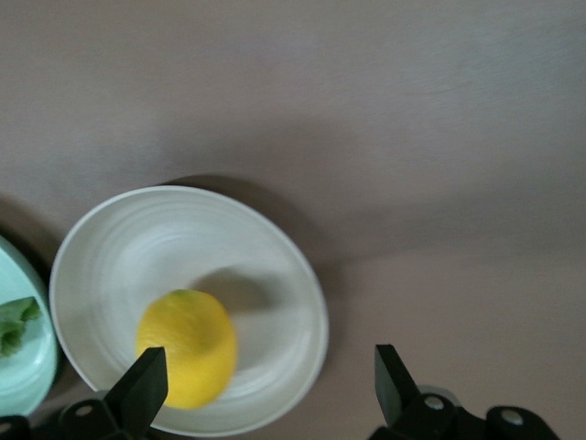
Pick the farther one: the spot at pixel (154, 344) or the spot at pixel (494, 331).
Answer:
The spot at pixel (494, 331) is the farther one.
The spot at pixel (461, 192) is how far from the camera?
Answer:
It's 23.2 centimeters away.
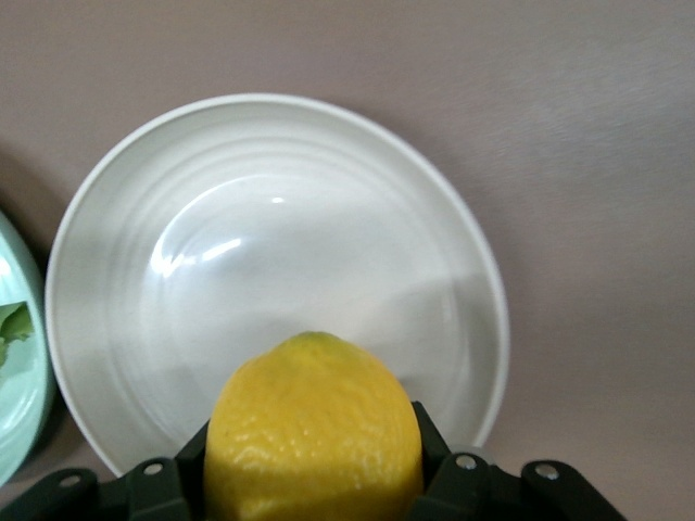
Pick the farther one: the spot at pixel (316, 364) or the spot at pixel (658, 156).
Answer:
The spot at pixel (658, 156) is the farther one.
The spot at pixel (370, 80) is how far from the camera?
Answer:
It's 18.2 centimeters away.
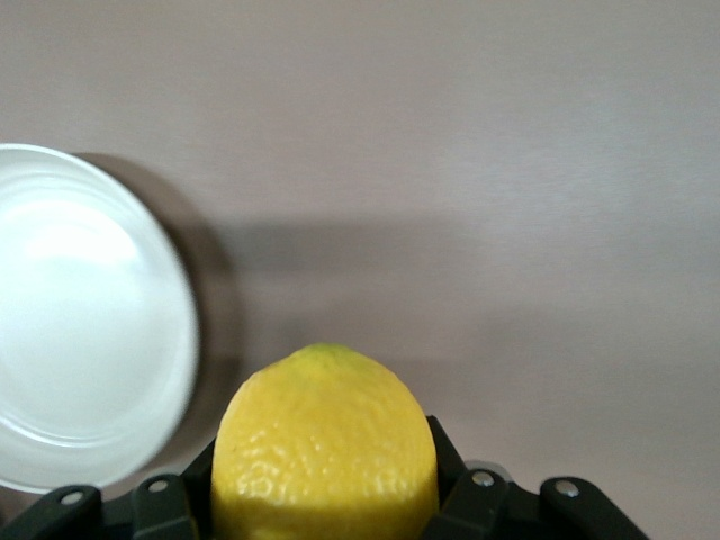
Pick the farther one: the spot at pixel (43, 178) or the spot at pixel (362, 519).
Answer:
The spot at pixel (43, 178) is the farther one.
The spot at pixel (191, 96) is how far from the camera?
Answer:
It's 23.5 centimeters away.
